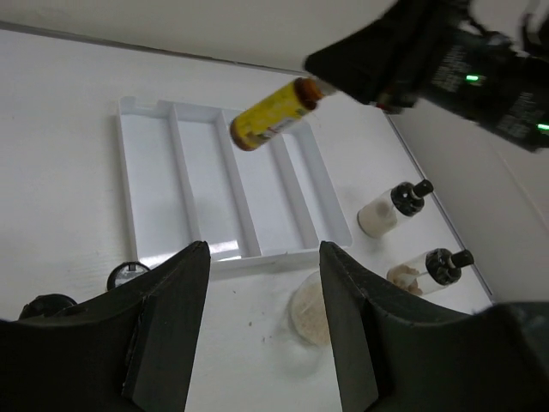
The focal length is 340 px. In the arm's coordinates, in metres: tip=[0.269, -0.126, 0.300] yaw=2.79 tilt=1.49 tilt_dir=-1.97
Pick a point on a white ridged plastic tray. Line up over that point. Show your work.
White ridged plastic tray: at (263, 205)
Spot straight below the gripper: (149, 356)
Offset right in the picture ≈ 0.132 m
Offset up in the picture ≈ 0.237 m
Picture right, in the arm's axes = (cos(yaw), sin(yaw)) = (cos(2.79), sin(2.79)) = (-0.939, 0.344)
Picture up, in the arm's axes = (-sin(yaw), cos(yaw)) = (-0.344, -0.939)
Move = offset right · picture right + offset up · picture up = 0.132 · (-0.939, 0.344) + 0.237 · (-0.344, -0.939) = (-0.205, -0.177) m
New position = tip + move = (0.269, -0.126) + (-0.205, -0.177) = (0.064, -0.303) m
Length of the move = √((-0.205)² + (-0.177)²) = 0.271 m
Lined up before moving (within 0.02 m)? 0.271 ≥ 0.02, so no
